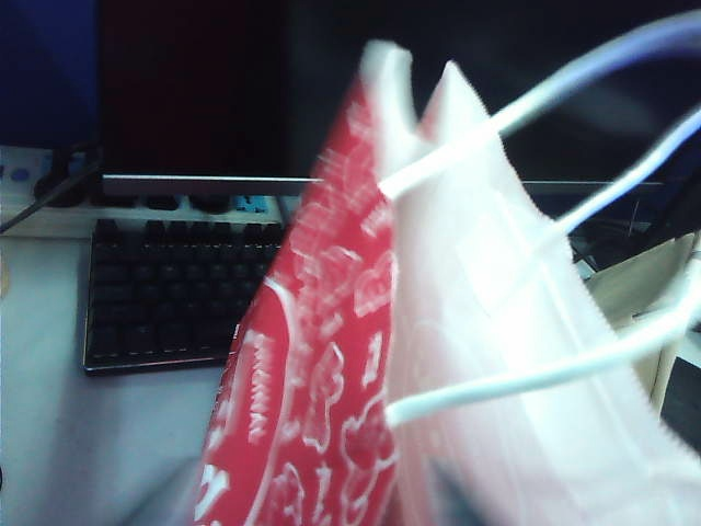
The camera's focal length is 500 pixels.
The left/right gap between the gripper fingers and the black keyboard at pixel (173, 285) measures 14.8 cm left.
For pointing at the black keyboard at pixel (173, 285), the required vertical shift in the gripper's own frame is down.
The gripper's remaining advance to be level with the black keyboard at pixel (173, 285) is 28.8 cm.
